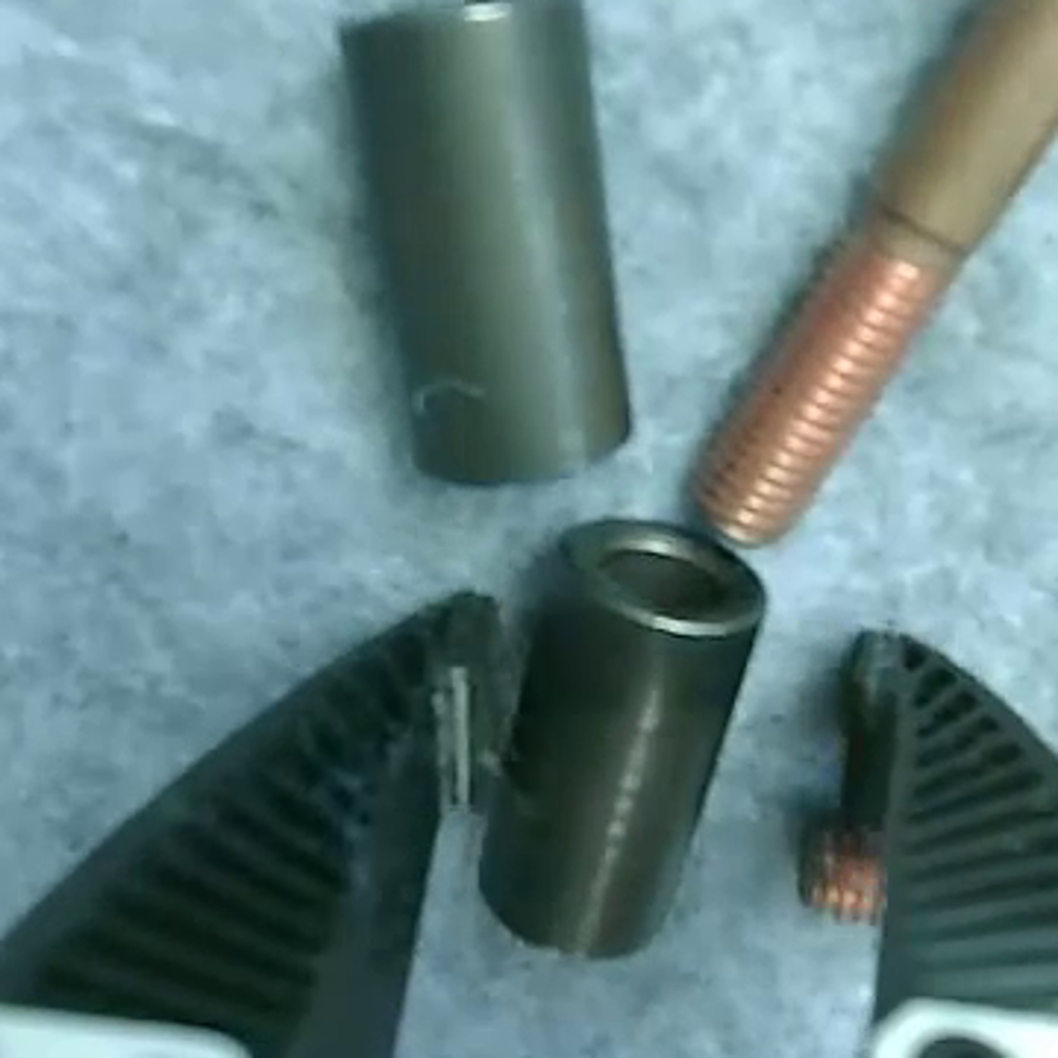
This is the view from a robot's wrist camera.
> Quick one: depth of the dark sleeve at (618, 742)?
10.7 centimeters
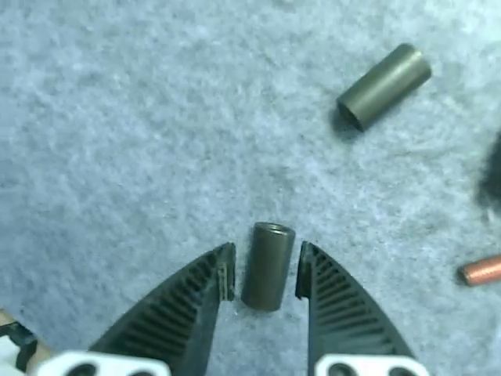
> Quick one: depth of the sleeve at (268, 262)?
14.6 centimeters
